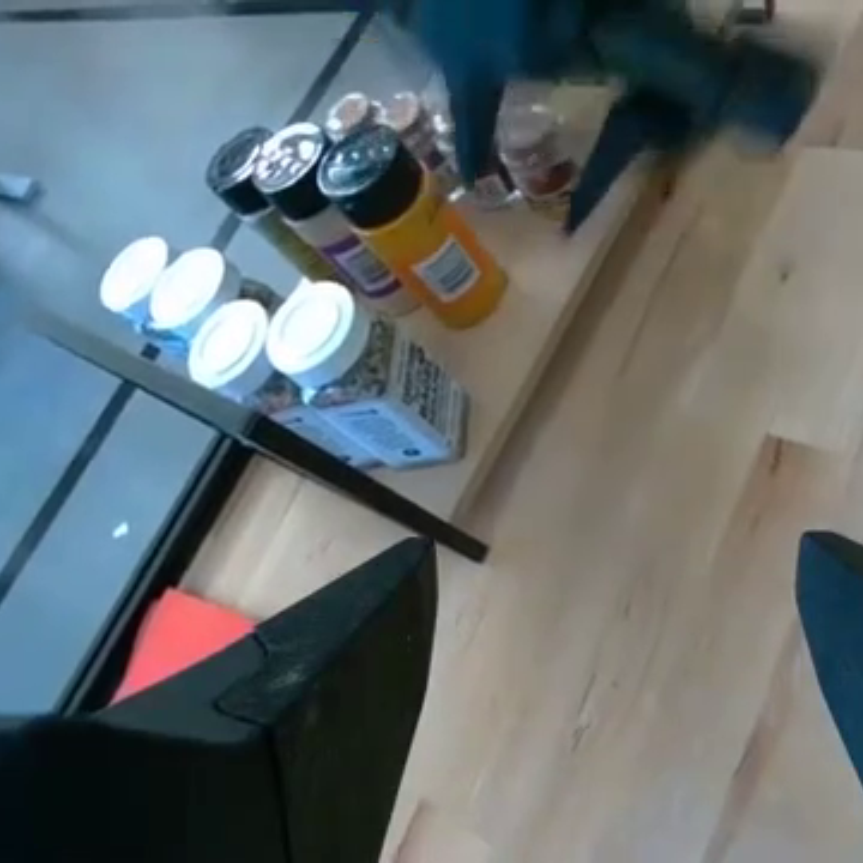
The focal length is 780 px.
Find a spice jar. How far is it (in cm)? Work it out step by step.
Position in the image: (406, 224)
Endpoints: (342, 143), (488, 314)
Apparent size = √((488 - 342)² + (314 - 143)²) = 225 px
Physical size ≈ 11.5 cm
Distance from the camera = focal length · physical size / apparent size = 780 · 11.5 / 225 = 39.9 cm
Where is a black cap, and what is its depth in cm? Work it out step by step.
Position in the image: (370, 169)
Endpoints: (342, 143), (403, 210)
Apparent size = √((403 - 342)² + (210 - 143)²) = 91 px
Physical size ≈ 4.4 cm
Distance from the camera = focal length · physical size / apparent size = 780 · 4.4 / 91 = 37.7 cm
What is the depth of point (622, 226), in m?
0.481
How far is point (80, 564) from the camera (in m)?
1.771
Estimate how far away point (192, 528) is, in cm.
50.3
